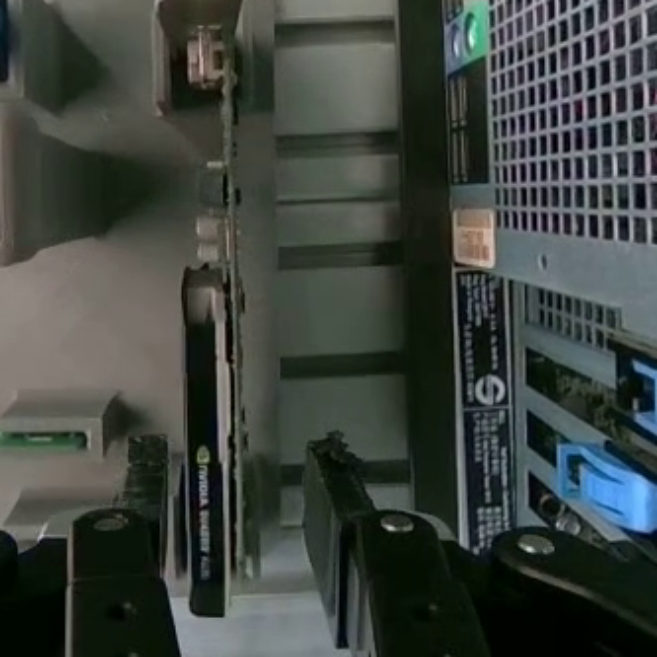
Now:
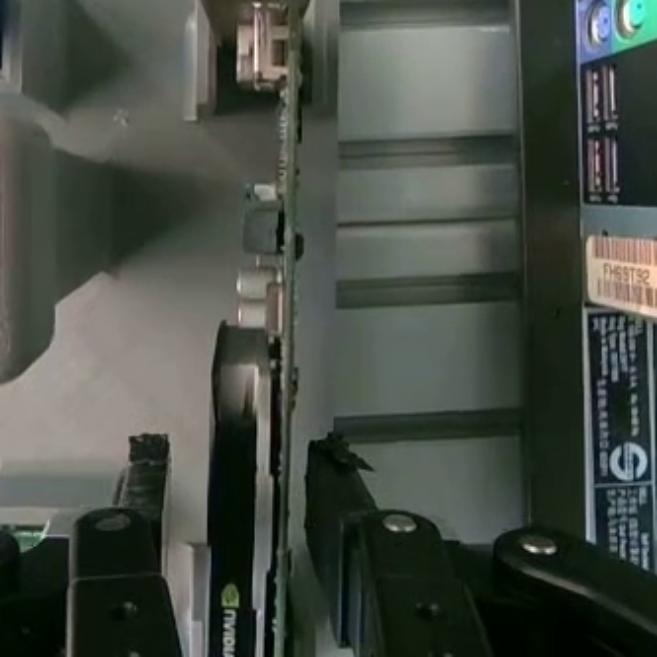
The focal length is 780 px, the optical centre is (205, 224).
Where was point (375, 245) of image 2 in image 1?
[304, 216]
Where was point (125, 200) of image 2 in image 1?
[104, 183]
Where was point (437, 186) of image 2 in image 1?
[351, 168]
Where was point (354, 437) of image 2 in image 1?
[290, 369]
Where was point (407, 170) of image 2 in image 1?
[327, 156]
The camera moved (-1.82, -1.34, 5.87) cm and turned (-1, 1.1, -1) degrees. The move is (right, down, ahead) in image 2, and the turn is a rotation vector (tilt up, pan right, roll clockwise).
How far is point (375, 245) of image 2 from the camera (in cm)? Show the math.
Match in image 1: (304, 216)
Lens distortion: small
Corrected for the turn = (304, 216) rotated by (1, -1.1, 1) degrees = (289, 204)
Shift in x = 289 − 375 = -86 px
Pixels from centre = 289 − 205 = 84 px
Depth = (focal length × move right − pixels from centre × move ahead) ÷ shift = (780 × (-1.82) − 84 × 5.87) ÷ (-86) = (-1419.6 − 493.08) ÷ (-86) = -1912.68 ÷ (-86) = 22.2 cm
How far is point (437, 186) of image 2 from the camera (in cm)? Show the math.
Match in image 1: (351, 168)
Lens distortion: small
Corrected for the turn = (351, 168) rotated by (1, -1.1, 1) degrees = (337, 157)
Shift in x = 337 − 437 = -100 px
Pixels from centre = 337 − 205 = 132 px
Depth = (focal length × move right − pixels from centre × move ahead) ÷ shift = (780 × (-1.82) − 132 × 5.87) ÷ (-100) = (-1419.6 − 774.84) ÷ (-100) = -2194.44 ÷ (-100) = 21.9 cm
